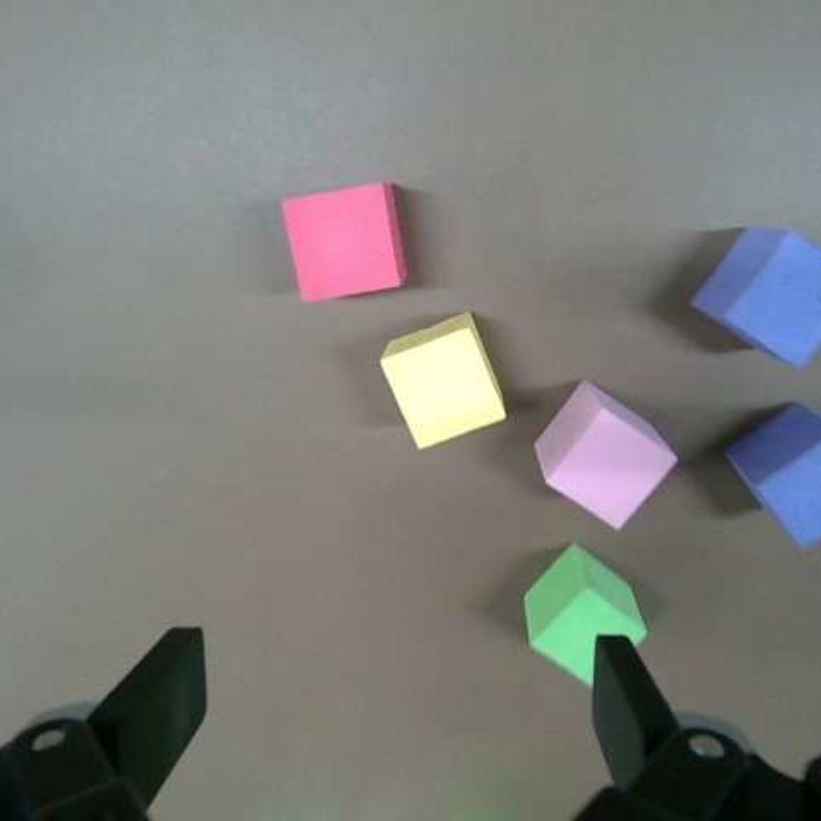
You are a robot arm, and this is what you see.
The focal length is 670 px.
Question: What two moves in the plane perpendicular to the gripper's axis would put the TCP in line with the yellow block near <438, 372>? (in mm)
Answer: Aligning the claw with the yellow block near <438, 372> in the tool frame takes 8 mm right and 69 mm up.

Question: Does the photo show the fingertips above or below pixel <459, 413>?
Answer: The fingertips appear below pixel <459, 413> in the photo.

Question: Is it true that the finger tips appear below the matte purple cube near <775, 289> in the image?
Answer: Yep.

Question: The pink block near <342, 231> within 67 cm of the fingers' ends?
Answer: yep

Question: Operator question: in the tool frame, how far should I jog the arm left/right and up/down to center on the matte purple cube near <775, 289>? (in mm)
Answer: The gripper should go 206 mm right and 117 mm up.

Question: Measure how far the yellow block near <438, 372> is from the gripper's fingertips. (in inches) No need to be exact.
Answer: 10 in.

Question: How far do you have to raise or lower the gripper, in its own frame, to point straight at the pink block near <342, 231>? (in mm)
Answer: The up/down offset of the pink block near <342, 231> from the tool axis, in the end effector's frame, is 150 mm up.

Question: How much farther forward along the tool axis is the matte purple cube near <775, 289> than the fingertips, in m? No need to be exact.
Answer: That'd be 0.23 m.

